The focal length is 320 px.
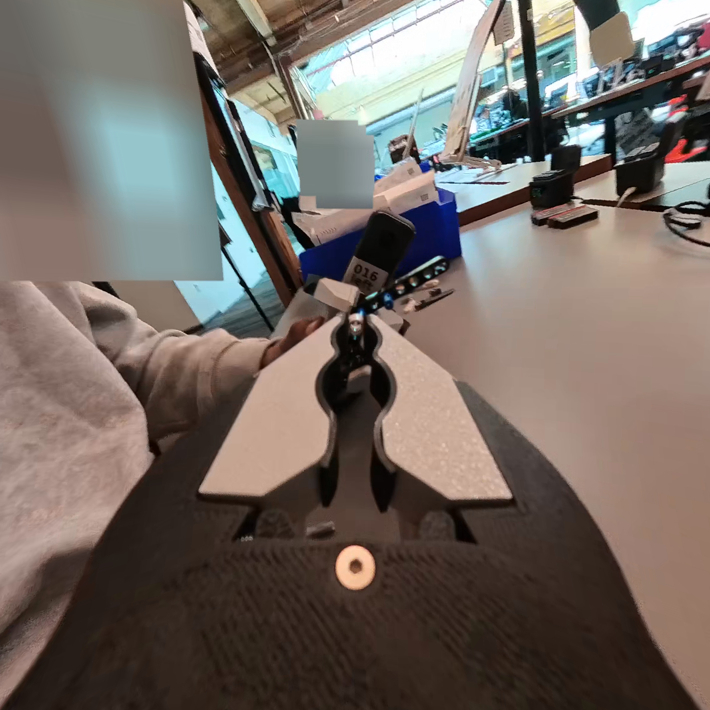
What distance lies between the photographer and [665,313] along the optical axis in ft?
0.815

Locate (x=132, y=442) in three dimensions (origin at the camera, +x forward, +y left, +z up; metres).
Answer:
(0.286, 0.194, -0.076)

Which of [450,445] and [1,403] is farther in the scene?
[1,403]

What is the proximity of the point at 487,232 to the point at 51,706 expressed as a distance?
2.295 feet

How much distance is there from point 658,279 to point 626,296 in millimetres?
35

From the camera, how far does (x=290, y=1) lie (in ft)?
14.871

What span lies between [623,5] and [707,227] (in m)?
7.391

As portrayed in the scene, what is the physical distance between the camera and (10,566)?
0.188 meters

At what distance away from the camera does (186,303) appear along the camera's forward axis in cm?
406.7

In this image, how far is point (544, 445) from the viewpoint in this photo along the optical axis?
0.631 ft

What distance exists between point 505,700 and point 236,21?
6.750 metres

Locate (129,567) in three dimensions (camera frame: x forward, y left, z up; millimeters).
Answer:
(55, 37, -35)

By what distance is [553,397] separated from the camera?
0.220m

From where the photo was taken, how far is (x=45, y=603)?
19.4cm

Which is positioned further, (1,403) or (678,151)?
(678,151)

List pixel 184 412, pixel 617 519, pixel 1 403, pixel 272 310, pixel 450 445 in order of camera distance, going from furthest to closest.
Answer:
pixel 272 310, pixel 184 412, pixel 1 403, pixel 617 519, pixel 450 445

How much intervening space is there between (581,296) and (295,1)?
6.770 metres

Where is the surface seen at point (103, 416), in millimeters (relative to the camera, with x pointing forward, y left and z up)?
(280, 216, -52)

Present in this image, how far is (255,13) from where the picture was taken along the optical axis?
159.31 inches

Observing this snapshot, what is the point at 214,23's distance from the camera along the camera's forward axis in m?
4.307

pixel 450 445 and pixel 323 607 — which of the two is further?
pixel 450 445

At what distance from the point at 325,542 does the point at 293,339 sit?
0.475ft

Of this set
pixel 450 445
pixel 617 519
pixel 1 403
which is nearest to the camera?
pixel 450 445
